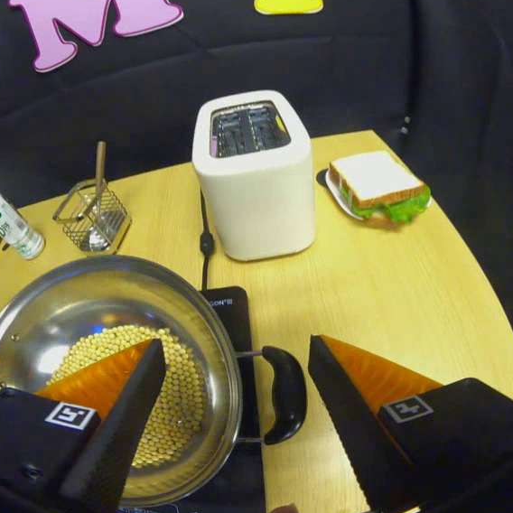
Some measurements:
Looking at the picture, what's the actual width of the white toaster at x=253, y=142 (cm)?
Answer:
10.8
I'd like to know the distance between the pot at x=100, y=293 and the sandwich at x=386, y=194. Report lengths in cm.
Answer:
34.7
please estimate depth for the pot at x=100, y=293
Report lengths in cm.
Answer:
25.8
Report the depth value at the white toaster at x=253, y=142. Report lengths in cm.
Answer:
29.7
